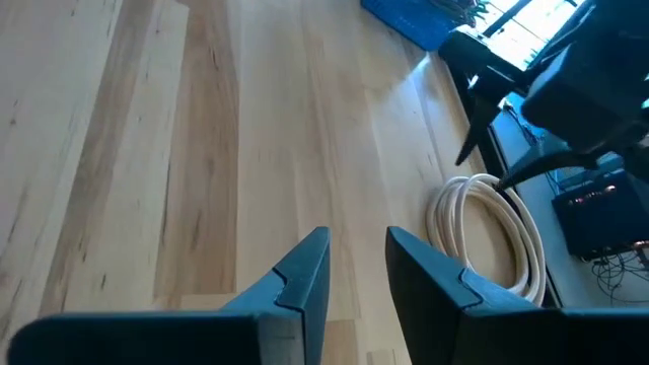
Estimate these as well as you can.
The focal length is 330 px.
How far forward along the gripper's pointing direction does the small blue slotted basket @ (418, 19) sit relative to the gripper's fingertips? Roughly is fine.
Depth-wise, along the approach, the small blue slotted basket @ (418, 19) lies in front of the fingers by 40 cm.
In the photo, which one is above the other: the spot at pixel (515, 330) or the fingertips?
The fingertips appear above the spot at pixel (515, 330) in the photo.
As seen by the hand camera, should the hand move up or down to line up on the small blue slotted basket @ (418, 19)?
In this camera frame, the fingers aim at the small blue slotted basket @ (418, 19) once they move up.
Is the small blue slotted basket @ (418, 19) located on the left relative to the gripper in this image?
No
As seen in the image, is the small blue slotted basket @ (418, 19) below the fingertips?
No.
